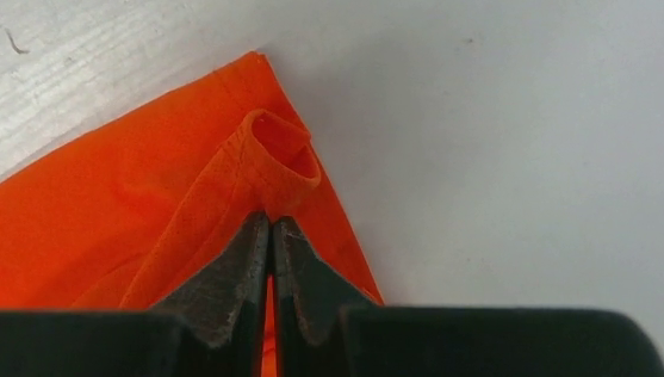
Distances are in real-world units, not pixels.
Q: Between pixel (x=87, y=252) and pixel (x=553, y=199), what's the distance? Say it as you would aloud.
A: Nineteen centimetres.
Q: Quick one: depth of pixel (x=215, y=208)? Say it as you would aloud.
A: Sixteen centimetres.
Q: What's the depth to pixel (x=7, y=56)? Say it as you would aloud.
A: Seventeen centimetres.
